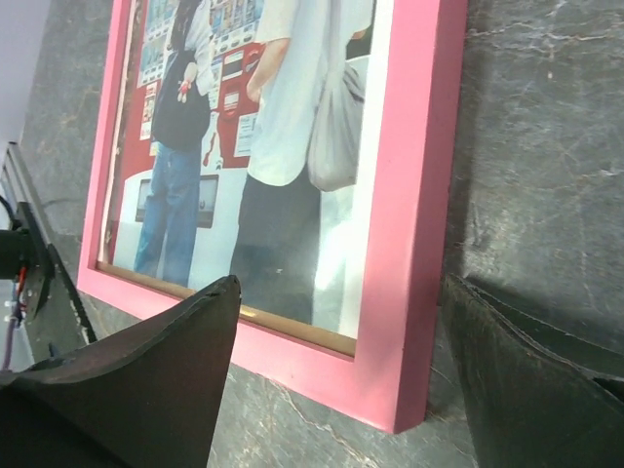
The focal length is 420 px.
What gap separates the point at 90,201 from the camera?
379 mm

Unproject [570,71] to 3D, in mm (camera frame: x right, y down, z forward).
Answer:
(82, -51, 126)

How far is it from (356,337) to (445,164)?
7.4cm

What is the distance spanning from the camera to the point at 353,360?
157 mm

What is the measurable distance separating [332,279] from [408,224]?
48 mm

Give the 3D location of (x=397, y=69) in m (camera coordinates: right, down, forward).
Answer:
(0.031, -0.060, 0.152)

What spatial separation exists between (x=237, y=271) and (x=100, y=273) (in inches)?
6.72

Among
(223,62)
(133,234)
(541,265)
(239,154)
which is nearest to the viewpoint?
(541,265)

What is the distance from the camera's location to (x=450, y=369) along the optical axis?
14.6cm

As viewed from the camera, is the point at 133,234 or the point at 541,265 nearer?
the point at 541,265

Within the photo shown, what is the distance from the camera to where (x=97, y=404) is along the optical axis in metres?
0.067

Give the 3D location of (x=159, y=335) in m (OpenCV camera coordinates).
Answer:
(-0.032, 0.022, 0.092)

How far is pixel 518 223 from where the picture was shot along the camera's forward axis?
0.440ft

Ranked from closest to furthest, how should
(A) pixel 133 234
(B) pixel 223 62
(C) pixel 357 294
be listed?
(C) pixel 357 294 < (B) pixel 223 62 < (A) pixel 133 234

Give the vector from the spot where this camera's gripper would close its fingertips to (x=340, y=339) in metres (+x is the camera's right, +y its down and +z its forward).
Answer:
(0.001, 0.025, 0.020)

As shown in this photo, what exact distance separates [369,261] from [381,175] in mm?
32

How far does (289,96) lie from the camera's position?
21.1cm

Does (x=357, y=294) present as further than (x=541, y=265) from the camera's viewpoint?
Yes

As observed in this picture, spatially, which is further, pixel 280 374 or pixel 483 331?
pixel 280 374

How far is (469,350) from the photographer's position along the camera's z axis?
0.381 ft

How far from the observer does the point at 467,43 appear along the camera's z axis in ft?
0.503

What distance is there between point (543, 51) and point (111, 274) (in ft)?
1.050

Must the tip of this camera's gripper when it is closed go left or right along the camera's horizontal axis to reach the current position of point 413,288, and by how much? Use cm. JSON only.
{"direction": "right", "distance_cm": 2.5}

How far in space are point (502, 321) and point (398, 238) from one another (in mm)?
56

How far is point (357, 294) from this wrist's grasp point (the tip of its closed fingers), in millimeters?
21

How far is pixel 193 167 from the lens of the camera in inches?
10.77

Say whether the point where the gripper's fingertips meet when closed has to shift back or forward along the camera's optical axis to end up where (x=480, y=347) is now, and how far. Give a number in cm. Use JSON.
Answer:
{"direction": "back", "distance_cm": 4.2}
